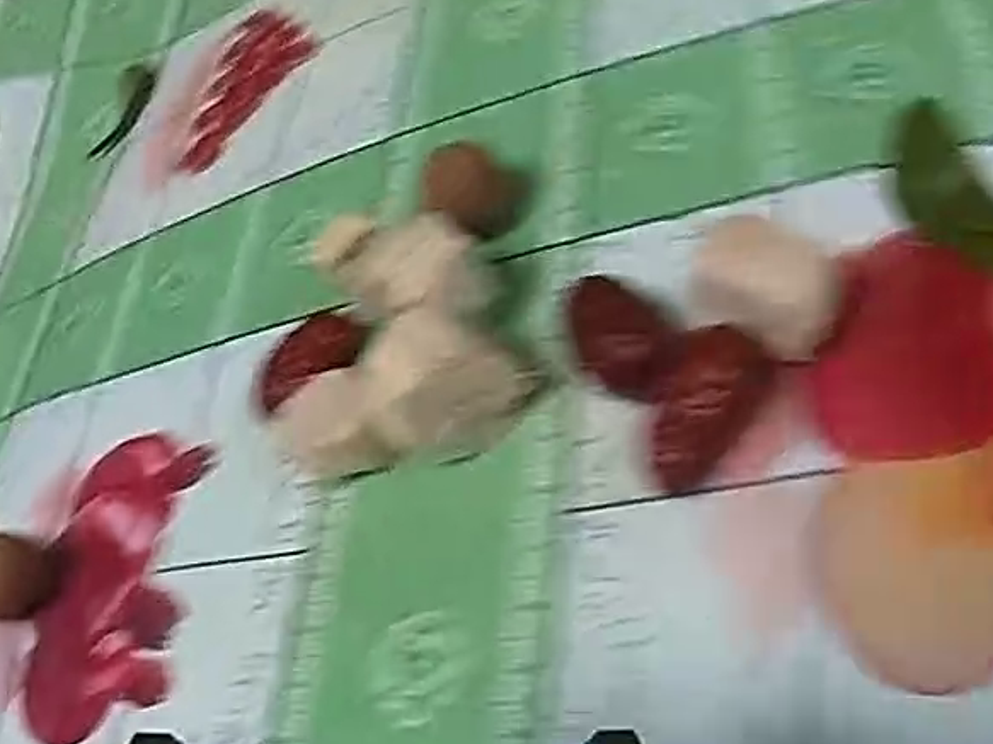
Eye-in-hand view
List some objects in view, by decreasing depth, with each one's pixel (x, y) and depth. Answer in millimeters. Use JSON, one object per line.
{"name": "brown round nut", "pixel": [464, 183], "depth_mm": 231}
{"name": "red dried date", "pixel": [719, 378], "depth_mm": 181}

